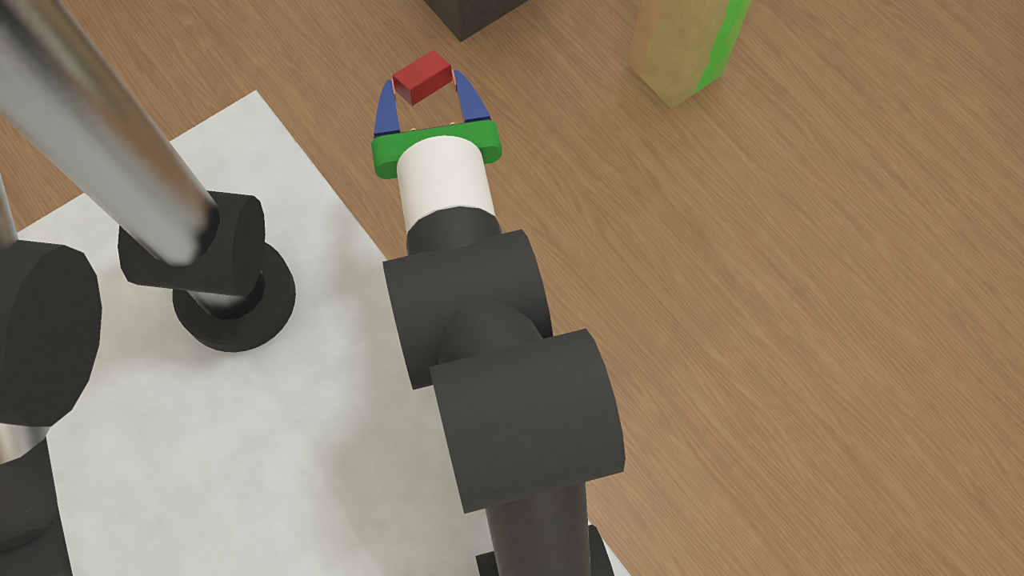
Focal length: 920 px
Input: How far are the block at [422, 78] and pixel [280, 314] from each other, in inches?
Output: As the crow flies, the block at [422, 78] to pixel [280, 314] is 12.1 inches.
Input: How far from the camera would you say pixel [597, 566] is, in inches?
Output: The distance from the camera to pixel [597, 566] is 30.6 inches.
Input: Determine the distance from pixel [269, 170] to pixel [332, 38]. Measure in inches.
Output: A string stretched from pixel [269, 170] to pixel [332, 38] would measure 45.5 inches.
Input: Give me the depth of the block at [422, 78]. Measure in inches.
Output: The camera depth at the block at [422, 78] is 32.4 inches.
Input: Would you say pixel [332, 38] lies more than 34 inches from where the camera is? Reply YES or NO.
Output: YES.
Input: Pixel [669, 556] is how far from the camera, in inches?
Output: From where the picture was taken, pixel [669, 556] is about 67.7 inches away.
